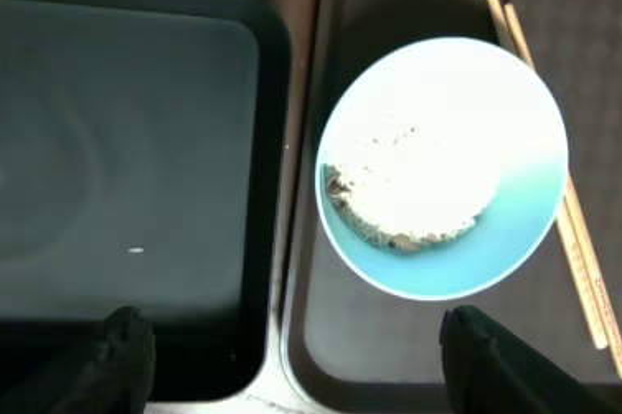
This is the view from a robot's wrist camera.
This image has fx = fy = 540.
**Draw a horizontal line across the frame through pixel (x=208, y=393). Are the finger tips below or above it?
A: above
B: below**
A

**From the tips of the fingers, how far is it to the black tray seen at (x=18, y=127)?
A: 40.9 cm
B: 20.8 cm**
B

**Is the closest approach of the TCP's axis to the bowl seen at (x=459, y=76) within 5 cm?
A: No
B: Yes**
A

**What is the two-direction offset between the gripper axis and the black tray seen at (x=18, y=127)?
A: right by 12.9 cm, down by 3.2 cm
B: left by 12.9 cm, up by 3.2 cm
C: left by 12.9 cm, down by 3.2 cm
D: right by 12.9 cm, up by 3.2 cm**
C

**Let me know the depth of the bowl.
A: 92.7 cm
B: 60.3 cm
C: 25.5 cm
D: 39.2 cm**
C

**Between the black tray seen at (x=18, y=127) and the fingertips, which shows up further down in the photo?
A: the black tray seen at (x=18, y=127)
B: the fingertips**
B

